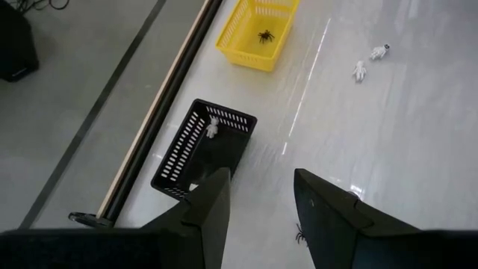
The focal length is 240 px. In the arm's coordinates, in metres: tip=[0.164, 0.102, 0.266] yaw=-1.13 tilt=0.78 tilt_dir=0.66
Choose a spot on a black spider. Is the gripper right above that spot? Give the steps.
Black spider: at (297, 238)
Where the gripper would land: (287, 221)
Gap right in the picture ≈ 0.012 m
Gap up in the picture ≈ -0.023 m
Picture right, in the arm's axes = (cos(yaw), sin(yaw)) = (cos(-1.13), sin(-1.13)) = (0.427, -0.904)
Picture up, in the arm's axes = (-sin(yaw), cos(yaw)) = (0.904, 0.427)
Move = gap right * picture right + gap up * picture up = 0.012 * (0.427, -0.904) + (-0.023) * (0.904, 0.427) = (-0.016, -0.021) m
Goal = tip + move = (0.164, 0.102) + (-0.016, -0.021) = (0.148, 0.081) m
Distance to move = sqrt((-0.016)^2 + (-0.021)^2) = 0.026 m
Lined up (within 0.02 m)? 0.026 >= 0.02, so no
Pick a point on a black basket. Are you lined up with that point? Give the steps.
Black basket: at (198, 153)
Where the gripper would land: (287, 221)
Gap right in the picture ≈ -0.143 m
Gap up in the picture ≈ 0.113 m
Picture right, in the arm's axes = (cos(yaw), sin(yaw)) = (cos(-1.13), sin(-1.13)) = (0.427, -0.904)
Picture up, in the arm's axes = (-sin(yaw), cos(yaw)) = (0.904, 0.427)
Move = gap right * picture right + gap up * picture up = -0.143 * (0.427, -0.904) + 0.113 * (0.904, 0.427) = (0.041, 0.178) m
Goal = tip + move = (0.164, 0.102) + (0.041, 0.178) = (0.205, 0.280) m
Distance to move = sqrt(0.041^2 + 0.178^2) = 0.183 m
Lined up (within 0.02 m)? 0.183 >= 0.02, so no
